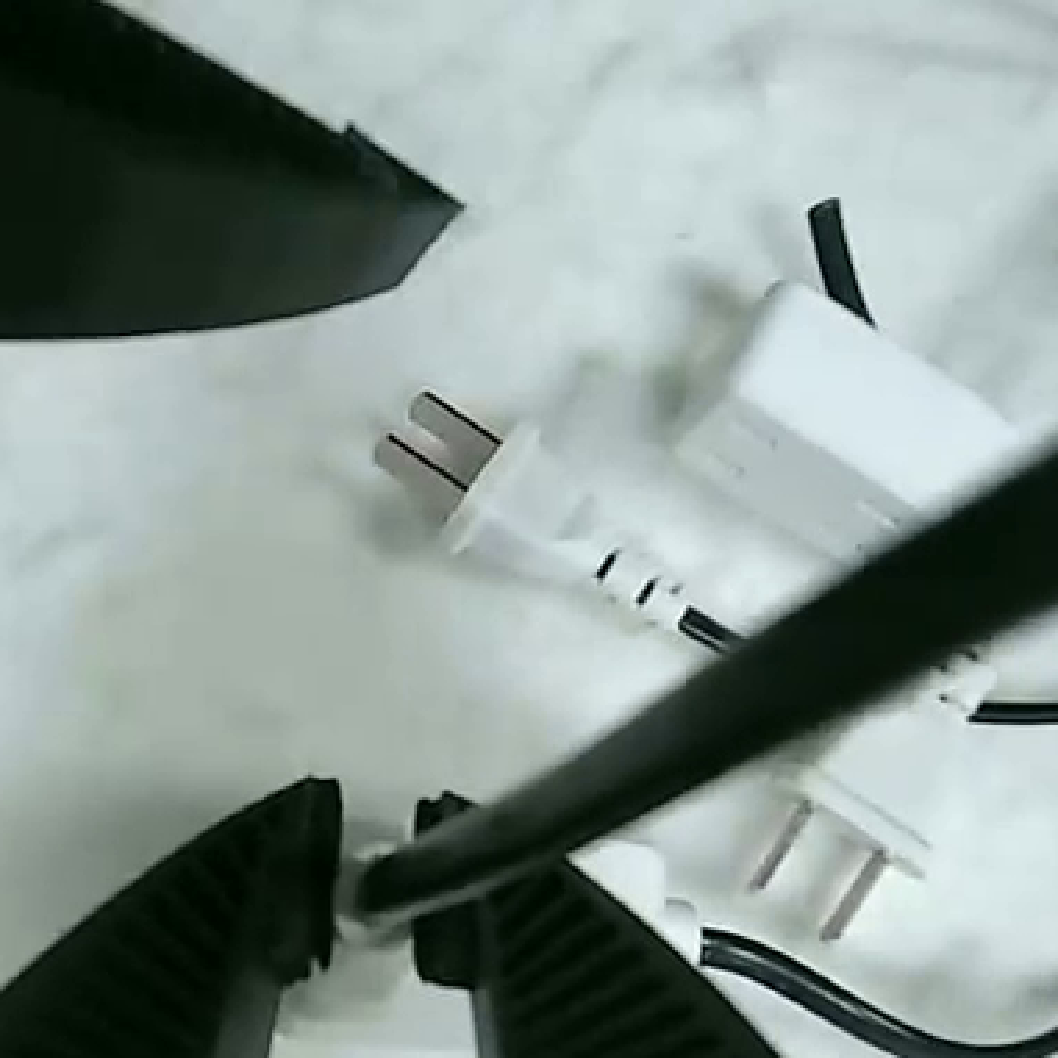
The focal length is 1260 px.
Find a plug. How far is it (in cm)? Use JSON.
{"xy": [873, 776], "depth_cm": 17.7}
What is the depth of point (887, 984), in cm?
18.2
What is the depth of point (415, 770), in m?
0.190
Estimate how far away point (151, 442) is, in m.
0.205
